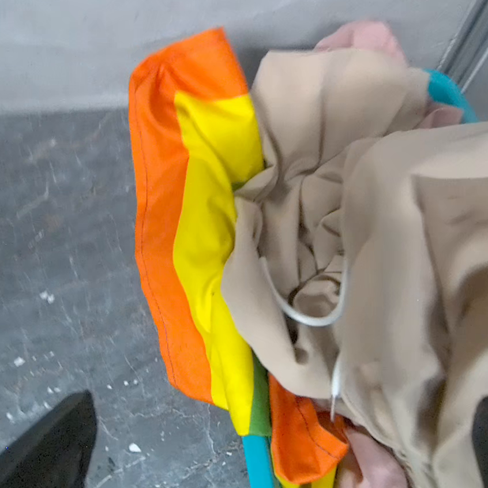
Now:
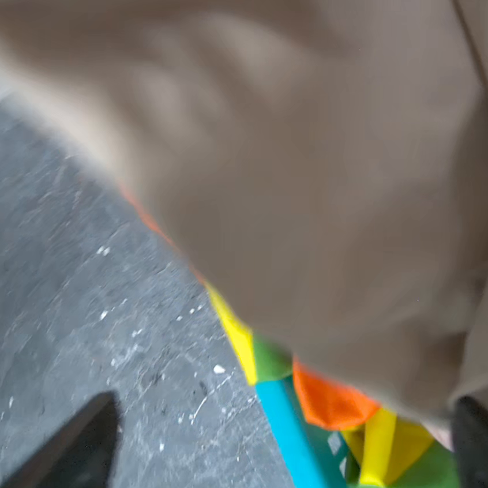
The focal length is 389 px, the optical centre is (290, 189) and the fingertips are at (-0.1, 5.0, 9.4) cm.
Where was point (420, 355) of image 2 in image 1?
[416, 420]
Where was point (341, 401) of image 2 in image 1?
[301, 462]
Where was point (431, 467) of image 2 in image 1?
out of view
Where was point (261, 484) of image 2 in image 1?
out of view
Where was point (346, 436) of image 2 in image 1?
out of view
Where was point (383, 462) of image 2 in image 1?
out of view
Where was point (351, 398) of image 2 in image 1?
[313, 459]
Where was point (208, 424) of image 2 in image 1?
out of view
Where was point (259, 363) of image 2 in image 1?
[253, 418]
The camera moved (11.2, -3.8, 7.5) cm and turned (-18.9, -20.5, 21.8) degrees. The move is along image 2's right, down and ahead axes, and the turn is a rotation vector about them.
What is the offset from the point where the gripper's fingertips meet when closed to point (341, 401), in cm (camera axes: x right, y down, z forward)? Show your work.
In image 1: (301, 462)
Lens distortion: small
Without the rotation = (301, 462) rotated by (18.9, 20.5, -21.8) degrees = (510, 275)
Disparity in x = 510 - 341 = 169 px
Pixels from centre = 510 - 290 = 220 px
Depth = (focal length * move right - pixels from centre * move ahead) / disparity = (389 * 11.2 - 220 * 7.5) / 169 = (4356.8 - 1650) / 169 = 2706.8 / 169 = 16.0 cm
Right of the camera: about 2.1 cm
Down from the camera: about 8.2 cm
Offset = (right, down, depth) - fingertips = (2.1, 8.2, 16.0) - (-0.1, 5.0, 9.4) = (2.2, 3.2, 6.6) cm
Between the fingers? no
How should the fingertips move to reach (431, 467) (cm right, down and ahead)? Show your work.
In image 1: out of view, so can't triangulate
Depth: about 15.4 cm
Right of the camera: about 5.6 cm
Down from the camera: about 10.3 cm
Offset = (right, down, depth) - fingertips = (5.6, 10.3, 15.4) - (-0.1, 5.0, 9.4) = (5.7, 5.3, 6.0) cm
Between the fingers? no
